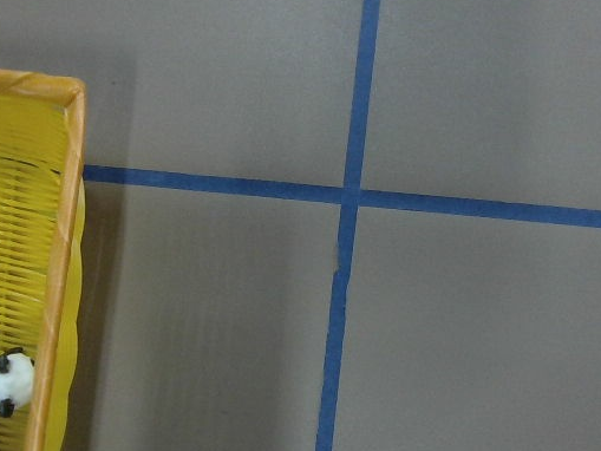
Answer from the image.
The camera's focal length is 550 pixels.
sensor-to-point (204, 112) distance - 13.2 in
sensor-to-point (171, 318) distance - 13.1 in
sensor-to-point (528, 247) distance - 12.6 in
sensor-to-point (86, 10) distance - 13.6 in
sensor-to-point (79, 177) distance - 10.8 in
